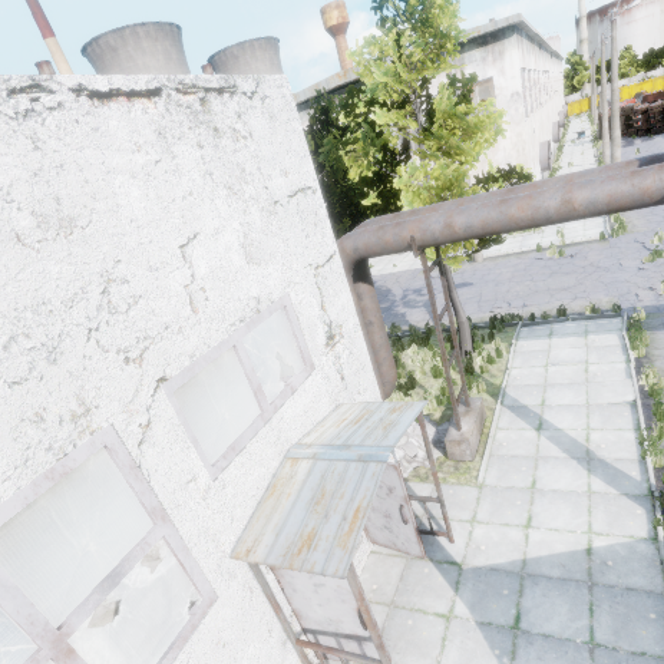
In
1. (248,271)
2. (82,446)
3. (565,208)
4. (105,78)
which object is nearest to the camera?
(82,446)

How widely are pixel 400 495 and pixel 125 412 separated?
4.66 metres

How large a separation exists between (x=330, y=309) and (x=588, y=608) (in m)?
6.14

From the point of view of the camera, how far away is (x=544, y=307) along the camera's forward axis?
53.3ft

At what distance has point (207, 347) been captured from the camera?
215 inches

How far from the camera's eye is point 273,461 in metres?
6.25

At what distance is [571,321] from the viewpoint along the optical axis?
14.6m

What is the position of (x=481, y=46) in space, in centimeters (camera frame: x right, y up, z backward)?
(790, 1476, -2539)

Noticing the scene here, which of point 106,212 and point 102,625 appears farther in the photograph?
point 102,625

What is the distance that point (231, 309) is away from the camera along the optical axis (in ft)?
19.3

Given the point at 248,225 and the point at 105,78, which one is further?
the point at 248,225

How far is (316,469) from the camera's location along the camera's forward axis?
19.6ft

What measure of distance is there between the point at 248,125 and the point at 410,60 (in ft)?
22.9

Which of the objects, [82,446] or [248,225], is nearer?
[82,446]

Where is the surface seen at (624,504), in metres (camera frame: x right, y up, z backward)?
(5.25, -3.09, -7.64)

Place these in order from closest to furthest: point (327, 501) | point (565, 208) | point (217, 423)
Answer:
point (327, 501) < point (565, 208) < point (217, 423)

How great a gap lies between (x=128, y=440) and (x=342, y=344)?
14.6 ft

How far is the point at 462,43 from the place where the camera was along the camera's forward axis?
2572 centimetres

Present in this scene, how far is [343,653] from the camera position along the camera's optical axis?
222 inches

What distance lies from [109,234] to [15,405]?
69.9 inches

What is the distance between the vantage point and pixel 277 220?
22.8 feet

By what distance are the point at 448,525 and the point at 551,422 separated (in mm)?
4166

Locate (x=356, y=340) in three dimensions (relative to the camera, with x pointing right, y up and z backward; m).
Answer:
(0.48, -0.20, -8.75)
